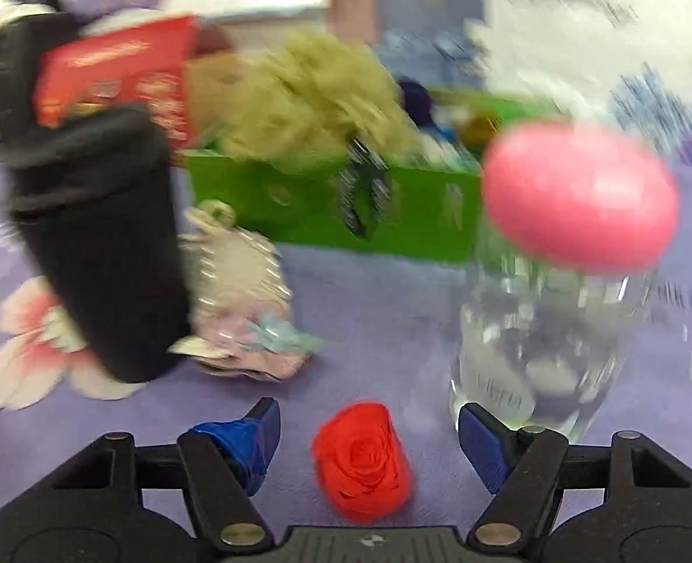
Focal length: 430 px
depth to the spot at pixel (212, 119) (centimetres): 43.1
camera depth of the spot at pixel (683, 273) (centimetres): 26.0
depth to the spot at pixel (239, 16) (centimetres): 42.3
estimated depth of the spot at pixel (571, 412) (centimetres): 15.0
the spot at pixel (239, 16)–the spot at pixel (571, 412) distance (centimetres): 49.6
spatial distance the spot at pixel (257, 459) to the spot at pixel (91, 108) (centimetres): 47.1
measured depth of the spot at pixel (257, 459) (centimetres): 10.2
